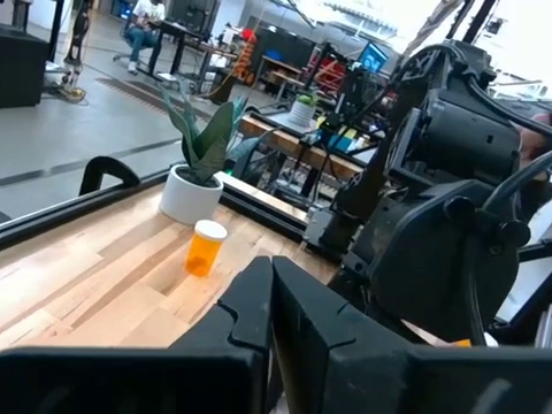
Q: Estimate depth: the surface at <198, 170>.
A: Its depth is about 2.0 ft.
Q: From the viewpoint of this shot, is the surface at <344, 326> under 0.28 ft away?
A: Yes.
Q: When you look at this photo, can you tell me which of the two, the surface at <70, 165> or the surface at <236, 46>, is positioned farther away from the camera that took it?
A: The farther one is the surface at <236, 46>.
